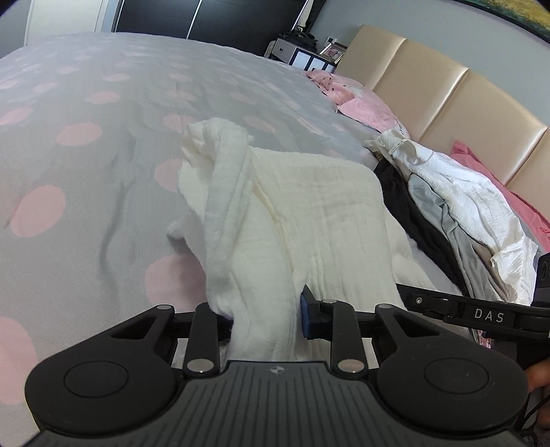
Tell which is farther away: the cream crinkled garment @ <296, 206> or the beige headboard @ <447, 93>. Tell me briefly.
The beige headboard lies farther out.
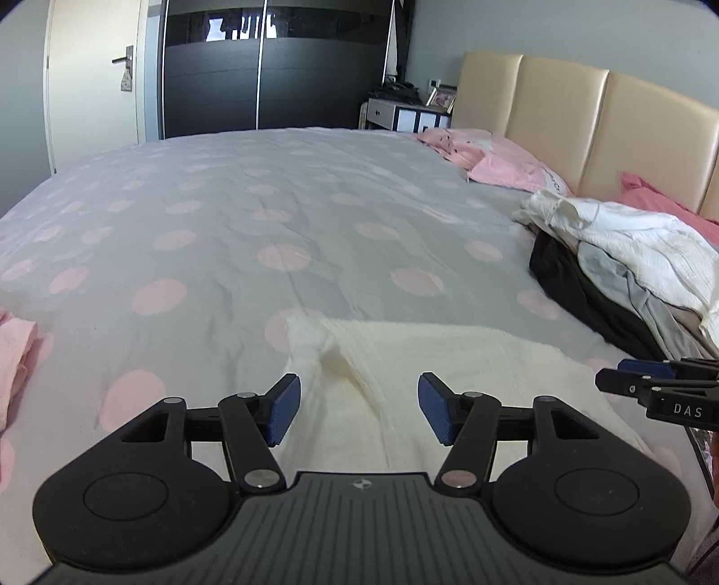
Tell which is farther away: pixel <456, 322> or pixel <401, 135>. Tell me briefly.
Pixel <401, 135> lies farther out.
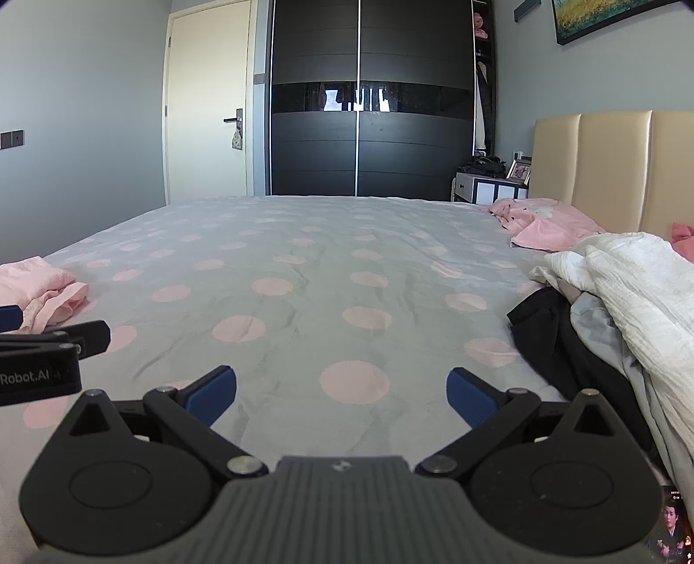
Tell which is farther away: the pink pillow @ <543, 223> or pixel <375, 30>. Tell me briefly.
Pixel <375, 30> lies farther out.
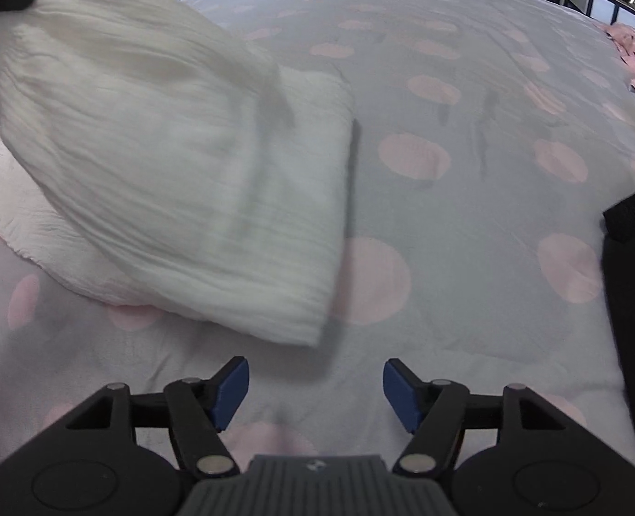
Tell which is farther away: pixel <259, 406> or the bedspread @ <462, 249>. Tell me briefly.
The bedspread @ <462, 249> lies farther out.
